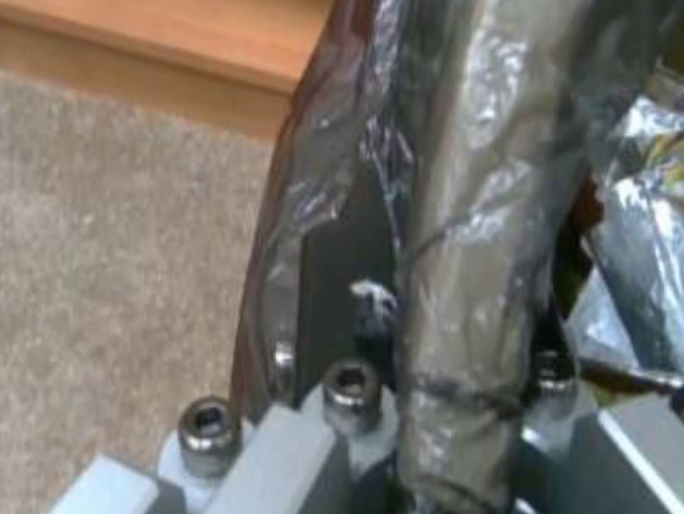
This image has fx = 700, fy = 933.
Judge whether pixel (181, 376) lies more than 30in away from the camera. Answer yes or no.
No.

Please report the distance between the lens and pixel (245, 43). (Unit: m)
Approximately 0.549m.

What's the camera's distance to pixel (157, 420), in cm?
Approximately 43.1cm.

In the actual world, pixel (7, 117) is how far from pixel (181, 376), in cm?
Approximately 24.4cm.

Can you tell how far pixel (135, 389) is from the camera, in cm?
Approximately 44.1cm.

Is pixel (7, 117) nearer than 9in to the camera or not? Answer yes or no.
No.

